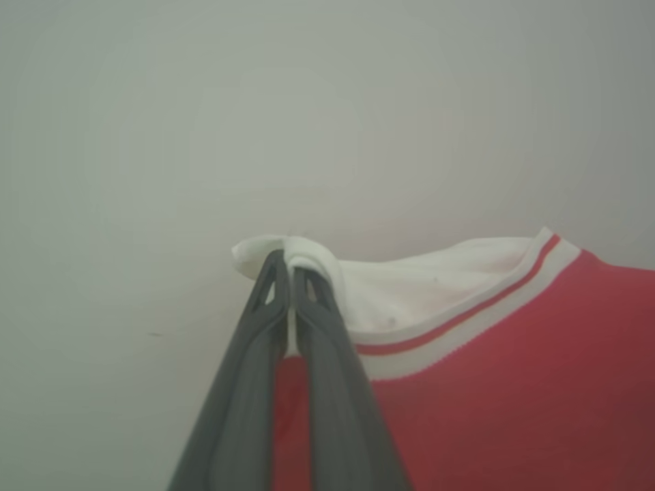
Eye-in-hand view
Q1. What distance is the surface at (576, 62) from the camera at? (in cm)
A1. 30.6 cm.

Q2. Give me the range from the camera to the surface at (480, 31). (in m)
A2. 0.276 m.

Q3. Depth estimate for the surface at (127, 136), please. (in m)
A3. 0.231 m.

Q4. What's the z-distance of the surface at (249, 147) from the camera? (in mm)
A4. 256 mm.

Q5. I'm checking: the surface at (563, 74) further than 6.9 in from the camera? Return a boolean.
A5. True

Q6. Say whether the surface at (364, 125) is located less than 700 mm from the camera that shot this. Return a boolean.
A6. True

